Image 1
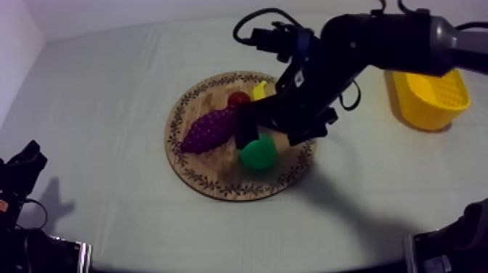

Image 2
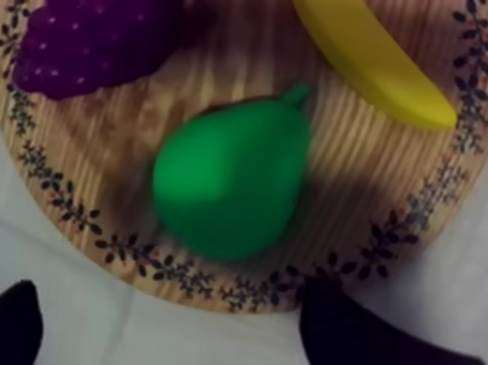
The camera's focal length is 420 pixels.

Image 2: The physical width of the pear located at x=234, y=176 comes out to 7.2 cm.
